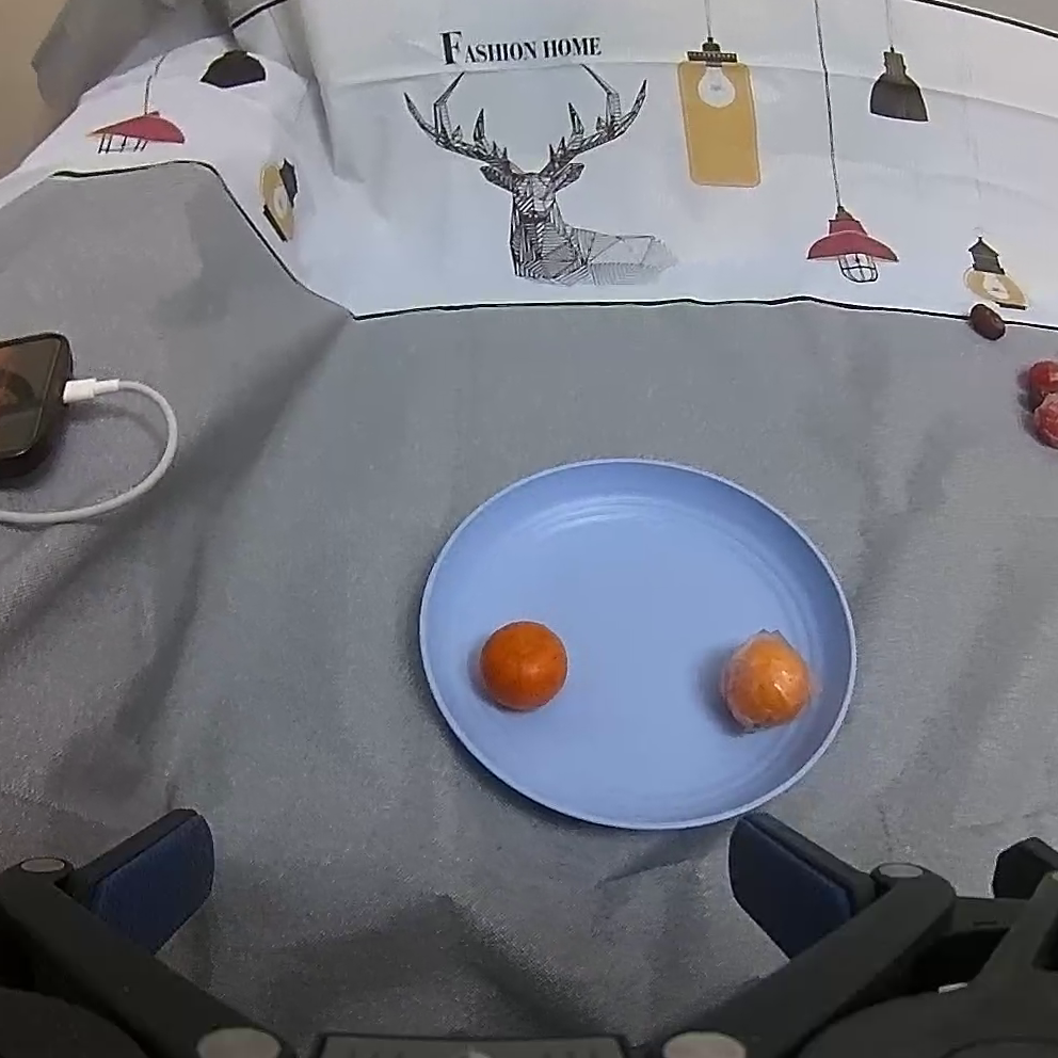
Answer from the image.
**Question:** From a fixed spot the same distance from both, which of the orange fruit seen at x=525, y=662 or the pale blue plate seen at x=655, y=566 would need more zoom to fill the frame?
(1) the orange fruit
(2) the pale blue plate
**Answer:** 1

**Question:** Suppose a drawer is sized exactly for the orange fruit seen at x=525, y=662. Could the pale blue plate seen at x=655, y=566 go in it?
(1) no
(2) yes
**Answer:** 1

